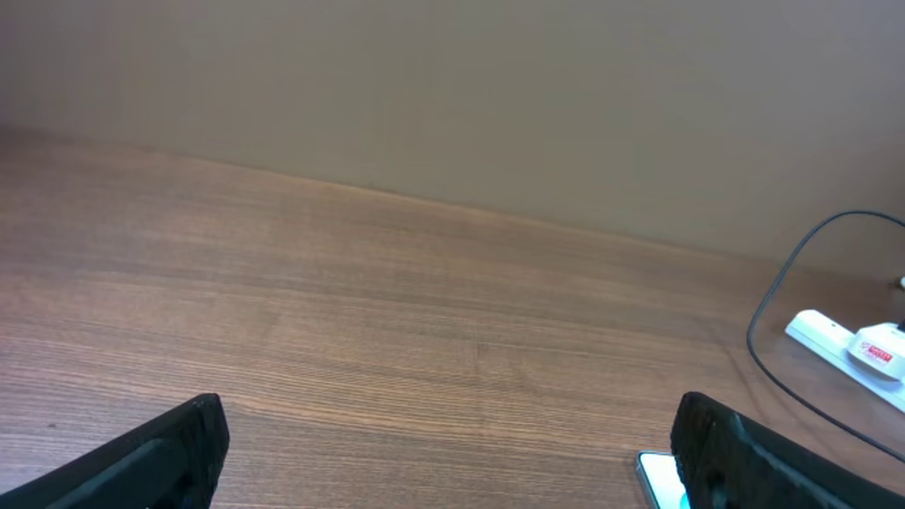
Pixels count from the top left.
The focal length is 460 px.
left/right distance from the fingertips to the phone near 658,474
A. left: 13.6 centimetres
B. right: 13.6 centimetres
B.
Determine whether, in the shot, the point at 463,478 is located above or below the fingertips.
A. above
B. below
B.
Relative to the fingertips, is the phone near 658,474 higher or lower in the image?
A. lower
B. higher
A.
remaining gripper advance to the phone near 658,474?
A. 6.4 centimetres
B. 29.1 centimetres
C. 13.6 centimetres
C.
